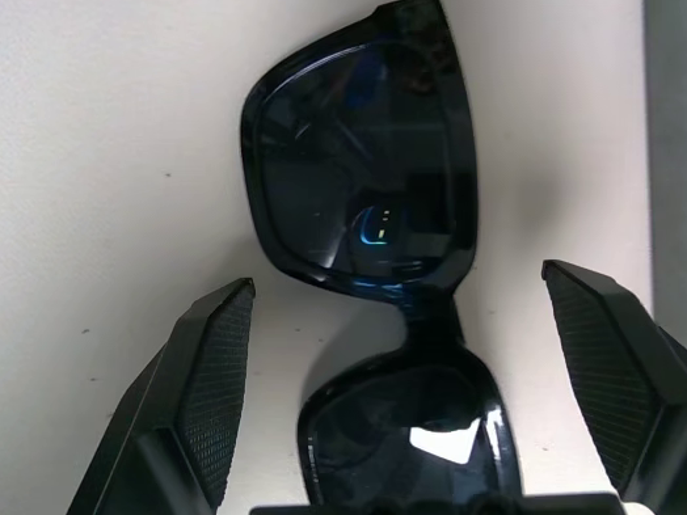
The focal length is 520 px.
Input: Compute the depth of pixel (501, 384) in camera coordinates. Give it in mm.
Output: Approx. 150 mm.
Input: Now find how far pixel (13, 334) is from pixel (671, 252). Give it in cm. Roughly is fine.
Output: Approx. 18 cm.
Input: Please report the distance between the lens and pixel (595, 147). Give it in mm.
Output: Approx. 151 mm.
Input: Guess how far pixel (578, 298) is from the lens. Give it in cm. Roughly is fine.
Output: Approx. 11 cm.
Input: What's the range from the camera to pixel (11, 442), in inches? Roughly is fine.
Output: Approx. 5 in.
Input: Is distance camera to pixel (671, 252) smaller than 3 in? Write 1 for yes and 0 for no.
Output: 0
